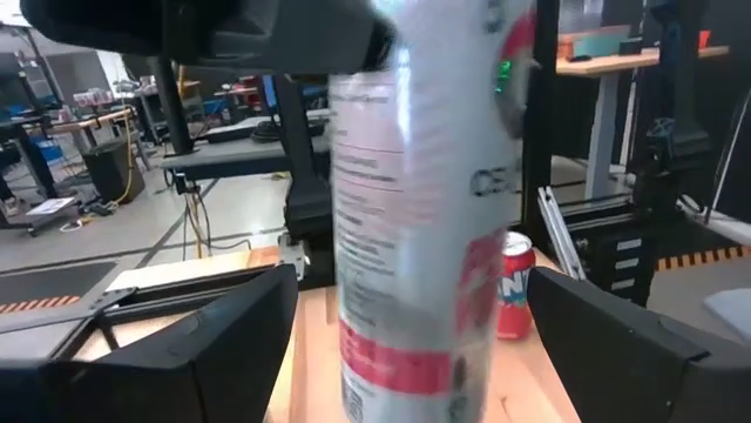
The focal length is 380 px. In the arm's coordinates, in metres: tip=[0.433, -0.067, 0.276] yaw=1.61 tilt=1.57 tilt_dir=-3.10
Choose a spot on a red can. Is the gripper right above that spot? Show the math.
Red can: at (514, 316)
Going straight down, the gripper lands at: (413, 281)
Error right in the image ~ 0.122 m
Error up in the image ~ 0.278 m, ignoring height (the point only appears below the landing spot because of the viewpoint)
Image right, in the arm's axes = (cos(yaw), sin(yaw)) = (cos(1.61), sin(1.61)) = (-0.039, 0.999)
Image up, in the arm's axes = (-sin(yaw), cos(yaw)) = (-0.999, -0.039)
Move = error right * image right + error up * image up = 0.122 * (-0.039, 0.999) + 0.278 * (-0.999, -0.039) = (-0.282, 0.111) m
Goal = tip + move = (0.433, -0.067) + (-0.282, 0.111) = (0.151, 0.044) m
Length of the move = sqrt((-0.282)**2 + 0.111**2) = 0.303 m
Lined up (within 0.02 m)? 0.303 >= 0.02, so no
